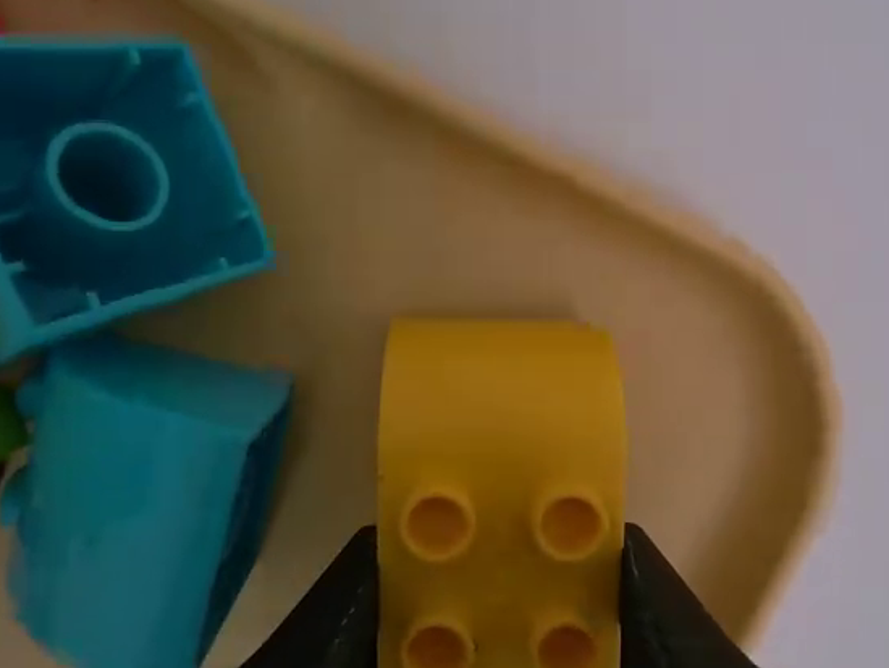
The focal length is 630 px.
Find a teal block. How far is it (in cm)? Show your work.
Pixel: (246, 256)
Edges: (112, 42), (112, 319)
Size in pixels = 319 - 42 = 277 px
Real size ≈ 3.5 cm
Depth = focal length × real size / size in pixels = 630 × 3.5 / 277 = 8.0 cm
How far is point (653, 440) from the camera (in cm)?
10.3
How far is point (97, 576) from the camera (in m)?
0.079
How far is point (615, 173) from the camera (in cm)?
10.3
